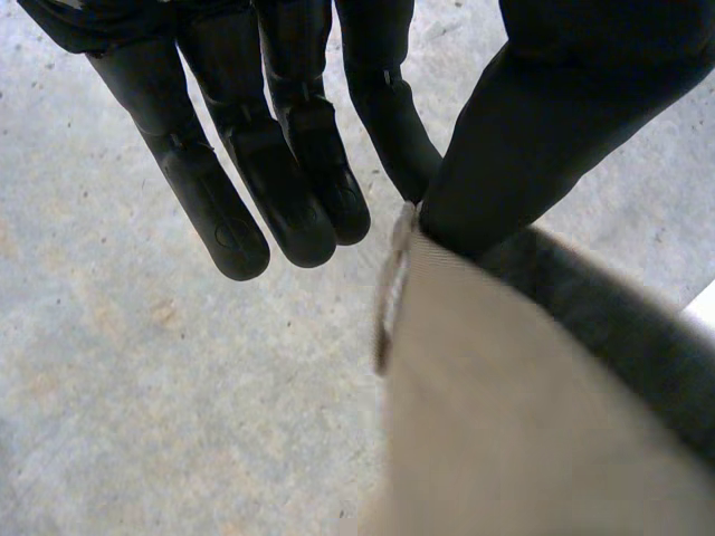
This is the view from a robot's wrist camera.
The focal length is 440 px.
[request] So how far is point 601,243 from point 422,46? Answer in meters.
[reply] around 0.405m
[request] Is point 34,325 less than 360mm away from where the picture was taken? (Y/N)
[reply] N
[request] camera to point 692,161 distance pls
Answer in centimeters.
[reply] around 73.1cm
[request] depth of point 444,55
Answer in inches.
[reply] around 26.4in
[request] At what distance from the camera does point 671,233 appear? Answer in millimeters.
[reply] around 690mm
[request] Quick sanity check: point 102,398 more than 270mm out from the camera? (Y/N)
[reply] Y
